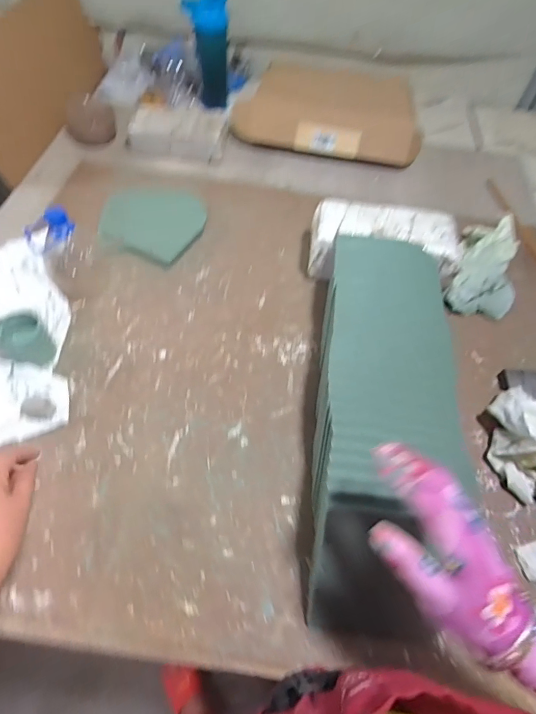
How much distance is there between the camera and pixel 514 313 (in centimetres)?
71.3

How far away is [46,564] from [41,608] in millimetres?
43

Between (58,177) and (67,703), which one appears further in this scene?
(67,703)

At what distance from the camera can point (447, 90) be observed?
1210mm

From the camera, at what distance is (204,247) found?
77.8 centimetres

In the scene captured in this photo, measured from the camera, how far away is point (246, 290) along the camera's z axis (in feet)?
2.364

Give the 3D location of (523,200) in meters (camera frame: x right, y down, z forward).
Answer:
(0.590, -0.361, 0.944)

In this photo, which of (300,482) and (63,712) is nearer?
(300,482)

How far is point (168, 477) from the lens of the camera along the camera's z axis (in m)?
0.528

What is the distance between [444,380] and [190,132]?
745 mm

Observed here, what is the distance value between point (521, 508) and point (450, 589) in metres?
0.330

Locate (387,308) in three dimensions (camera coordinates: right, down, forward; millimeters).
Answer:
(166, -66, 564)

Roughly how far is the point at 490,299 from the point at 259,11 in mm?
983

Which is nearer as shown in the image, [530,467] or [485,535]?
[485,535]

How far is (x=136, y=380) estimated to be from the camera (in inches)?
23.96

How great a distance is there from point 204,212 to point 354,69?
2.332 feet

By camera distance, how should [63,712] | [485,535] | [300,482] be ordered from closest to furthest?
[485,535], [300,482], [63,712]

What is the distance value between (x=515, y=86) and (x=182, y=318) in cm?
121.2

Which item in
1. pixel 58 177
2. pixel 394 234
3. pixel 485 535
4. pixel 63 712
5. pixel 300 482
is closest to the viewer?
pixel 485 535

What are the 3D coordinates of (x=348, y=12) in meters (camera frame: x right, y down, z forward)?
(0.228, -0.974, 1.155)

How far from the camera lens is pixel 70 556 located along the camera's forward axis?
47.1 cm

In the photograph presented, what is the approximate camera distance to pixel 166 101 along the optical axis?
1.117 m

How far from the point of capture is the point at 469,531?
0.968ft
